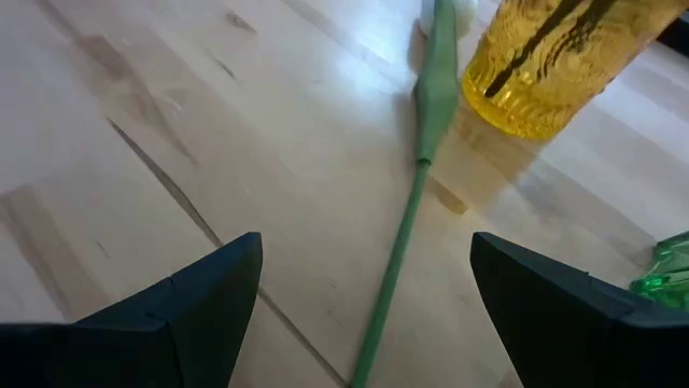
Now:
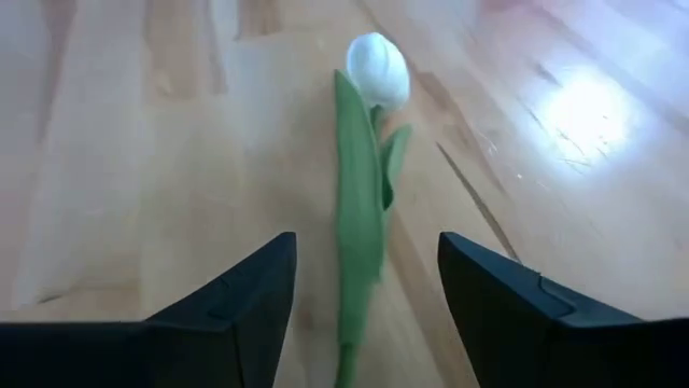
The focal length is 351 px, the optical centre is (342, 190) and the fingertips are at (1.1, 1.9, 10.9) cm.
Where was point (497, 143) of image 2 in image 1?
[183, 103]
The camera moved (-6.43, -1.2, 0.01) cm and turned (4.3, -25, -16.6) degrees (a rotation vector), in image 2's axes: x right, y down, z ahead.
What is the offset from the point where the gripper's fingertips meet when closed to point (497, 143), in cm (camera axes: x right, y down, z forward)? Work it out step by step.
In image 1: (183, 103)
Lens distortion: small
Without the rotation = (183, 103) rotated by (-4.3, 25, 16.6) degrees = (369, 119)
Disparity in x = 369 − 497 = -128 px
Pixels from centre = 369 − 342 = 27 px
Depth = (focal length × move right − pixels from centre × move ahead) / disparity = (351 × (-6.43) − 27 × 0.01) / (-128) = (-2256.93 − 0.27) / (-128) = -2257.2 / (-128) = 17.6 cm
Right of the camera = (x − centre x) × depth / focal length = (497 − 342) × 17.6 / 351 = 7.8 cm
Down from the camera = (y − centre y) × depth / focal length = (143 − 190) × 17.6 / 351 = -2.4 cm
Offset = (right, down, depth) − fingertips = (7.8, -2.4, 17.6) − (1.1, 1.9, 10.9) = (6.7, -4.3, 6.7) cm
Between the fingers? no
